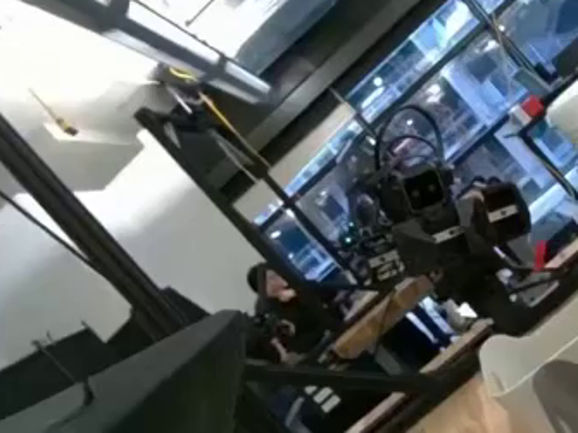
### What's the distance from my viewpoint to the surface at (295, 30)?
Seen from the camera, the surface at (295, 30) lies at a depth of 4.52 metres.

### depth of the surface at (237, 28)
Along the camera's viewing axis, the surface at (237, 28) is 4.16 metres out.

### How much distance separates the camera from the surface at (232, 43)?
The surface at (232, 43) sits 4.17 metres from the camera.

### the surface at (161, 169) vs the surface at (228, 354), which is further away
Of the surface at (161, 169) and the surface at (228, 354), the more distant from the viewpoint is the surface at (161, 169).

